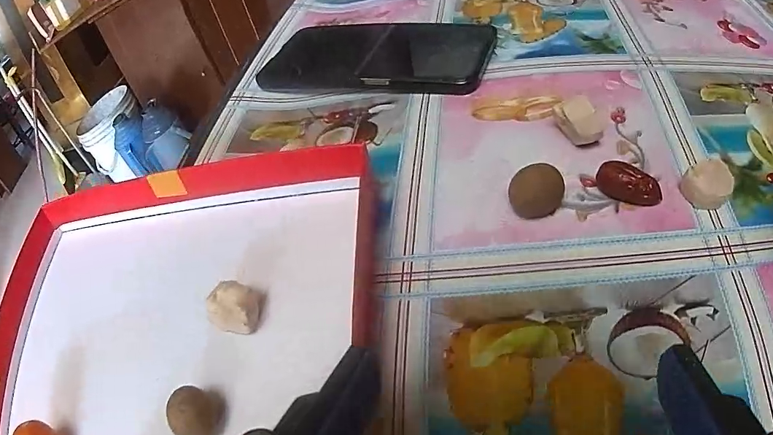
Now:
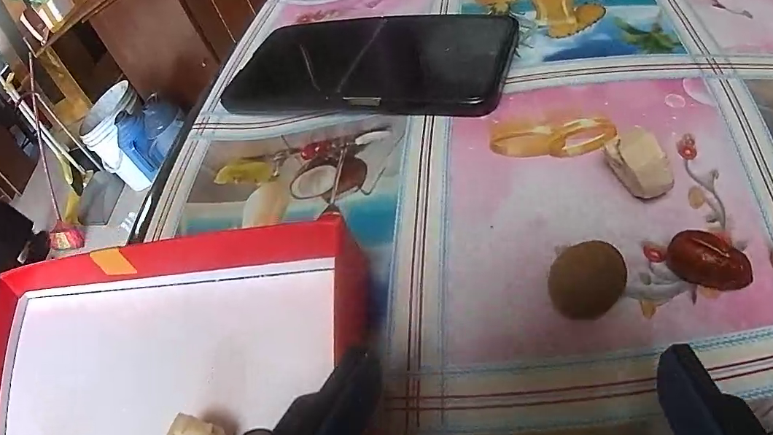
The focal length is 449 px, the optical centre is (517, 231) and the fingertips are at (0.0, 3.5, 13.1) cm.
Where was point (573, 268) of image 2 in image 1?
[526, 183]
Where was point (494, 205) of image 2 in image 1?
[472, 150]
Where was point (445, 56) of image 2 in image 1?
[440, 51]
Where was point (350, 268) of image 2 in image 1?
[369, 187]
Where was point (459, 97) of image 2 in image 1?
[450, 79]
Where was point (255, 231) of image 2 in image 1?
[297, 154]
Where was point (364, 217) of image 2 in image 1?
[376, 158]
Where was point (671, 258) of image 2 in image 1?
[599, 182]
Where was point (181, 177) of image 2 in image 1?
[221, 134]
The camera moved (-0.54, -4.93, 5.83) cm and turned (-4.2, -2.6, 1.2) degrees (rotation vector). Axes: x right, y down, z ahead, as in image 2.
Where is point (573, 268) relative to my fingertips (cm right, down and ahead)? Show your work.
Same point in image 1: (526, 183)
Lens distortion: small
Without the rotation = (526, 183) rotated by (4.2, 2.6, -1.2) degrees = (545, 149)
Disparity in y = 149 − 268 = -119 px
Pixels from centre = 149 − 231 = -82 px
Depth = (focal length × move down − pixels from centre × move ahead) / disparity = (449 × (-4.93) − (-82) × 5.83) / (-119) = (-2213.57 − (-478.06)) / (-119) = -1735.51 / (-119) = 14.6 cm
Right of the camera = (x − centre x) × depth / focal length = (573 − 517) × 14.6 / 449 = 1.8 cm
Down from the camera = (y − centre y) × depth / focal length = (268 − 231) × 14.6 / 449 = 1.2 cm
From the fingertips = (right, down, depth) − fingertips = (1.8, 1.2, 14.6) − (0.0, 3.5, 13.1) = (1.8, -2.3, 1.5) cm
Between the fingers? no
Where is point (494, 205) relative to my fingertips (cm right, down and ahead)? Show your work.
Same point in image 1: (472, 150)
Lens distortion: small
Without the rotation = (472, 150) rotated by (4.2, 2.6, -1.2) degrees = (490, 117)
Disparity in y = 117 − 205 = -88 px
Pixels from centre = 117 − 231 = -114 px
Depth = (focal length × move down − pixels from centre × move ahead) / disparity = (449 × (-4.93) − (-114) × 5.83) / (-88) = (-2213.57 − (-664.62)) / (-88) = -1548.95 / (-88) = 17.6 cm
Right of the camera = (x − centre x) × depth / focal length = (494 − 517) × 17.6 / 449 = -0.9 cm
Down from the camera = (y − centre y) × depth / focal length = (205 − 231) × 17.6 / 449 = -1.0 cm
From the fingertips = (right, down, depth) − fingertips = (-0.9, -1.0, 17.6) − (0.0, 3.5, 13.1) = (-0.9, -4.5, 4.5) cm
Between the fingers? no
